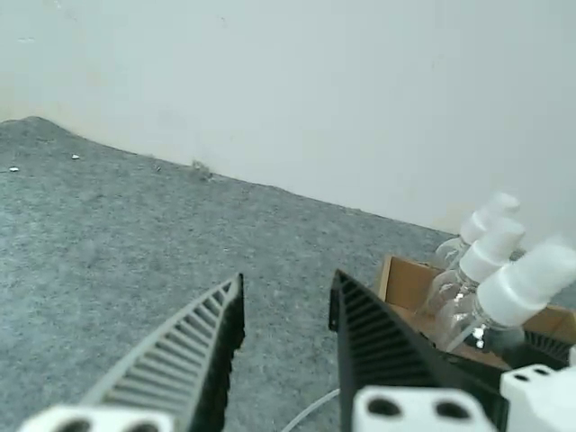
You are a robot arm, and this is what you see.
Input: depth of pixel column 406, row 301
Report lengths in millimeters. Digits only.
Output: 347
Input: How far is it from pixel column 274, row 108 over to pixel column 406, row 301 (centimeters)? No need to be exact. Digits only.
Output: 28
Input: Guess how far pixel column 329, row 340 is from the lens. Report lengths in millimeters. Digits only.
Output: 306
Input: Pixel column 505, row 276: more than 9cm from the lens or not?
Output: Yep
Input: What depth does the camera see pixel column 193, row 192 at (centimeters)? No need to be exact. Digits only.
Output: 43
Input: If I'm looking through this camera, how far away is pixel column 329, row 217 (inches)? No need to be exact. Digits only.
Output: 17
